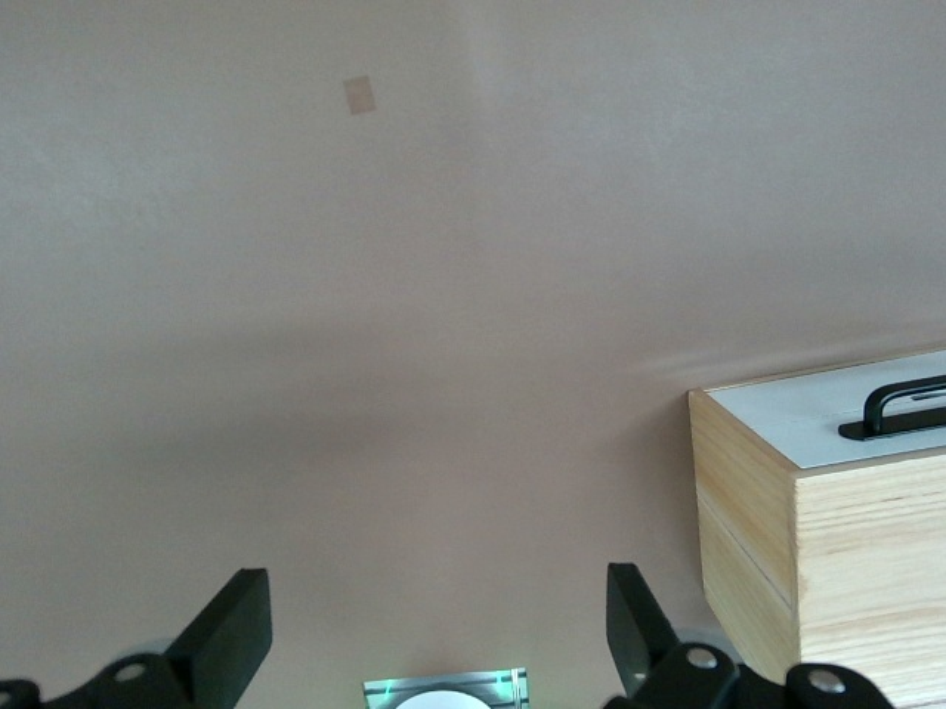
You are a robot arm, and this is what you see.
Operator: right shift needed to reach the handle @ (875, 427)?
Robot: yes
Operator: how much further does the gripper need to advance to be level with the handle @ (875, 427)
[millimetres]
Robot: 260mm
